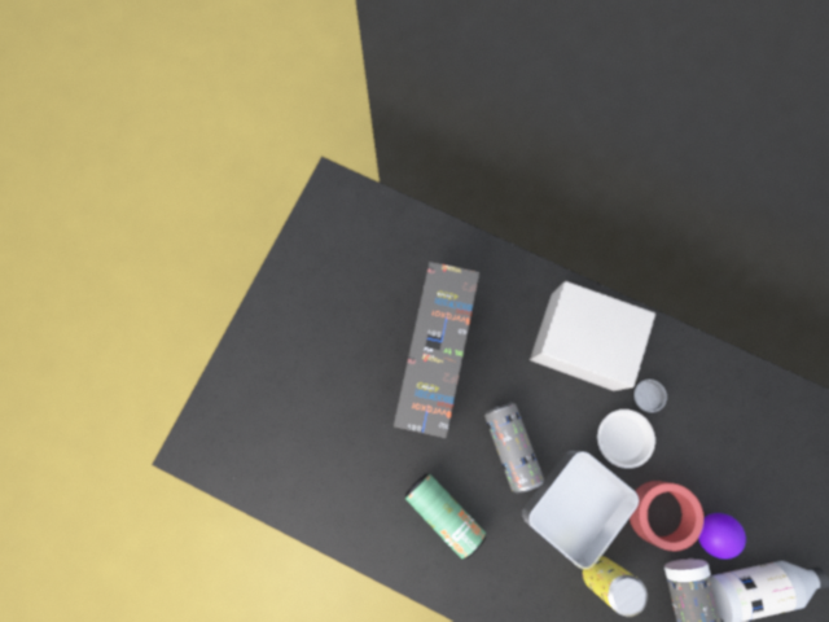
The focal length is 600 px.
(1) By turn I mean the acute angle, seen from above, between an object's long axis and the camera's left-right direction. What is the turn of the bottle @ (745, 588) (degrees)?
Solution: 11
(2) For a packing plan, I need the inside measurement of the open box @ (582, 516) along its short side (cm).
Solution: 11.4
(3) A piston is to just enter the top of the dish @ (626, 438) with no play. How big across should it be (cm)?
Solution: 8.4
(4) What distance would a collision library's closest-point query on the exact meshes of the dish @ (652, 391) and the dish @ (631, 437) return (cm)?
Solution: 1.0
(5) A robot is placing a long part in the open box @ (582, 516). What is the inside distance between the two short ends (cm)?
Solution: 13.6
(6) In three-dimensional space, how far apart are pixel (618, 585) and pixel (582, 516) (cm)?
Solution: 15.0
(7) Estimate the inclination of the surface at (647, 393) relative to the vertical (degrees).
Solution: 90
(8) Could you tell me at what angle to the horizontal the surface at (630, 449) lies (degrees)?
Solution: 0
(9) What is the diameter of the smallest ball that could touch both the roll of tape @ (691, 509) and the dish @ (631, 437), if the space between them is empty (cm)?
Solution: 3.3
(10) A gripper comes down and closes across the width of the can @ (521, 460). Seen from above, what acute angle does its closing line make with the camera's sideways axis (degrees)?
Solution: 21
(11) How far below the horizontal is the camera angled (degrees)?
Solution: 79
